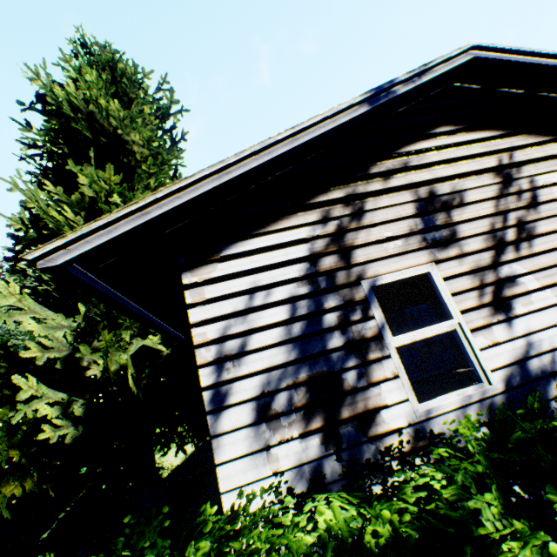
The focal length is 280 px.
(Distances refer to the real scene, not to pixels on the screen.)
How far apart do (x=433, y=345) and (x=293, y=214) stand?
12789 millimetres

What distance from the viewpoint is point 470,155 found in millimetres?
4363

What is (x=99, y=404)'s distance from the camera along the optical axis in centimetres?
659

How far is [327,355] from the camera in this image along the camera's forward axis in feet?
10.2

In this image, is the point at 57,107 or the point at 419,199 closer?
the point at 419,199

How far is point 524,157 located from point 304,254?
159 inches

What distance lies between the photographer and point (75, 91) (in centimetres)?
938

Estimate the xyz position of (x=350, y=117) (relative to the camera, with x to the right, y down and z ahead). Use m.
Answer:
(0.97, -2.18, 3.75)

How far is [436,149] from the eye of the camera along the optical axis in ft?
14.3

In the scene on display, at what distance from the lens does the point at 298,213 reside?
3762mm

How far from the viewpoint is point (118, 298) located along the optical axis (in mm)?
3955

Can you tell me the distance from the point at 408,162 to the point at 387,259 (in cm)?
174

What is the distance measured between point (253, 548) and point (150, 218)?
2850 mm

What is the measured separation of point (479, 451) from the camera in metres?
1.56

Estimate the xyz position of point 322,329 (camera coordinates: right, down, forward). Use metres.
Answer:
(0.51, 0.59, 3.21)

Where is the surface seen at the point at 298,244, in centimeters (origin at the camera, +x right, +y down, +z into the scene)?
(25, -43, 359)

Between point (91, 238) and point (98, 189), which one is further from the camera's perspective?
point (98, 189)

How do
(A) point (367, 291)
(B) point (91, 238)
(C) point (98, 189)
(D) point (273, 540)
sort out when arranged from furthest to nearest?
(C) point (98, 189) → (A) point (367, 291) → (B) point (91, 238) → (D) point (273, 540)

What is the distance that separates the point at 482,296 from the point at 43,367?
32.1 ft

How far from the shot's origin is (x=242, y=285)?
3.34 meters

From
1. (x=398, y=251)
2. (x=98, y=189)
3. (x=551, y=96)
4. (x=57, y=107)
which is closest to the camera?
(x=398, y=251)

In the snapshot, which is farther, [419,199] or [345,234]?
[419,199]

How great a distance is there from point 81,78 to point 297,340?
12310 millimetres
